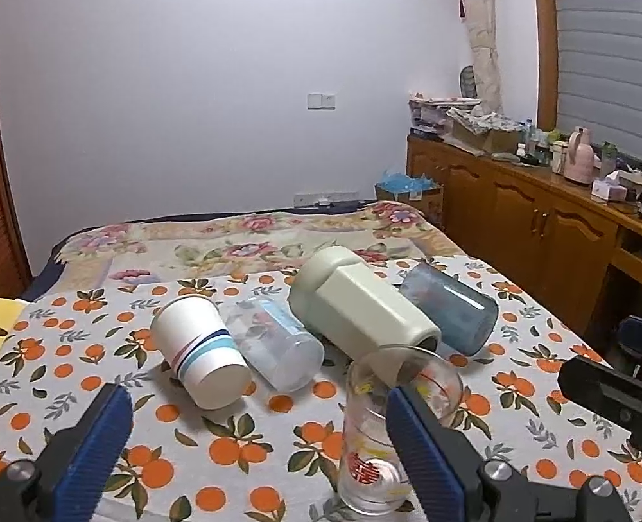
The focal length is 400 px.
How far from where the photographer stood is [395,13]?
6.774ft

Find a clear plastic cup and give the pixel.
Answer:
(274, 343)

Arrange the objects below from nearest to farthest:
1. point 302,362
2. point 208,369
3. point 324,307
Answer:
point 208,369, point 302,362, point 324,307

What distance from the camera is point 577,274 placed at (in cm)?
131.1

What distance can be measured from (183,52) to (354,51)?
38.33 inches

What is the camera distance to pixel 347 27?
2.022m

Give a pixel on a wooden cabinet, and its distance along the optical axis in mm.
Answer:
(521, 205), 1584 mm

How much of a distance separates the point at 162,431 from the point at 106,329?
0.169 m

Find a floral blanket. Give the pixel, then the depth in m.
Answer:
(264, 237), 1.347 m

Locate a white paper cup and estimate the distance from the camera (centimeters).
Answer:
(200, 350), 29.1 centimeters

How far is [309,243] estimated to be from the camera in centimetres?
131.6

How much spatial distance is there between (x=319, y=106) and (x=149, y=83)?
0.966 metres

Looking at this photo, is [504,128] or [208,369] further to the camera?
[504,128]

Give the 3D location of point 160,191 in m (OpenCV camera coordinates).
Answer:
(-0.896, -0.403, 2.074)

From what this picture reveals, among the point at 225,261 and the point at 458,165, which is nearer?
the point at 225,261

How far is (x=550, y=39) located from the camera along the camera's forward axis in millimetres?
1592

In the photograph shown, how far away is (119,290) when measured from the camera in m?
0.461

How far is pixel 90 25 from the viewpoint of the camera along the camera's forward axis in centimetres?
154.5

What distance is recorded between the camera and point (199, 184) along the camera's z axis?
2138 millimetres

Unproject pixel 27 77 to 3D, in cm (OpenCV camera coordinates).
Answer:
(-152.2, -104.1, 151.6)

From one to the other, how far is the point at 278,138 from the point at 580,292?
173.7 cm
